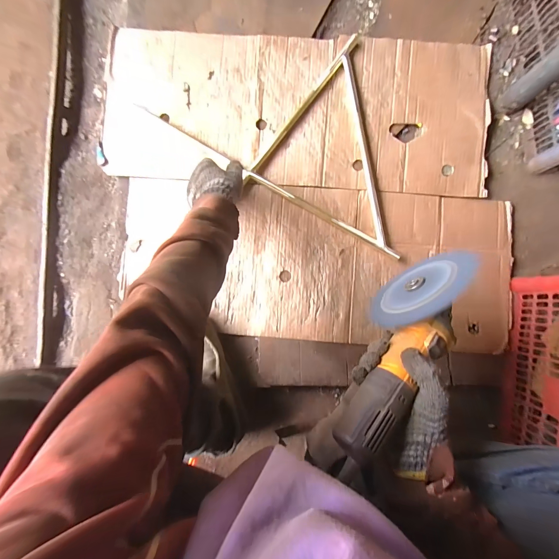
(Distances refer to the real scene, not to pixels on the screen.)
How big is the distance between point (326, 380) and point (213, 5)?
86.1 cm

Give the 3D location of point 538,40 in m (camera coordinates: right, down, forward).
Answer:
(0.503, -0.465, 0.531)

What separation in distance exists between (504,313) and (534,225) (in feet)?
0.670

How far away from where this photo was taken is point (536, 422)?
1.636 feet

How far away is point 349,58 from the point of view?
57.7cm

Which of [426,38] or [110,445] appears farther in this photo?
[426,38]

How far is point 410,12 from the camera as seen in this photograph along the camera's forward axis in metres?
0.577

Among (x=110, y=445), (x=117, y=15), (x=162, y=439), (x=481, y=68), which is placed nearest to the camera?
(x=110, y=445)

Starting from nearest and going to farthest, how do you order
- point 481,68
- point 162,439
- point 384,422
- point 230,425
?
point 162,439 → point 384,422 → point 230,425 → point 481,68

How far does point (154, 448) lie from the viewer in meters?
0.181

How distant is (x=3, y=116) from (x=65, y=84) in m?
0.173

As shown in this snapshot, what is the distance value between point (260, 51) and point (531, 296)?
0.763 m

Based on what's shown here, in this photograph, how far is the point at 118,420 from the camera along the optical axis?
175mm

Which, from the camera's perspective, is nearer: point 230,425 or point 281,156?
point 230,425

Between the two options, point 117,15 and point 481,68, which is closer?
point 481,68

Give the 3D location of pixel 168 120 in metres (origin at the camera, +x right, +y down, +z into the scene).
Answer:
(-0.247, -0.351, 0.604)

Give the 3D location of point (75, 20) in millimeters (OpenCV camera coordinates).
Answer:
(-473, -602, 635)

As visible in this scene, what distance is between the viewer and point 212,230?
0.368m

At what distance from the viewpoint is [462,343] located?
1.922ft

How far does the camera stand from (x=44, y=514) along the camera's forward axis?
131 millimetres

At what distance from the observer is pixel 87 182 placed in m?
0.631

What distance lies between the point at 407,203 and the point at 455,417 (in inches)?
20.48

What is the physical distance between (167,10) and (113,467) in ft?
2.796
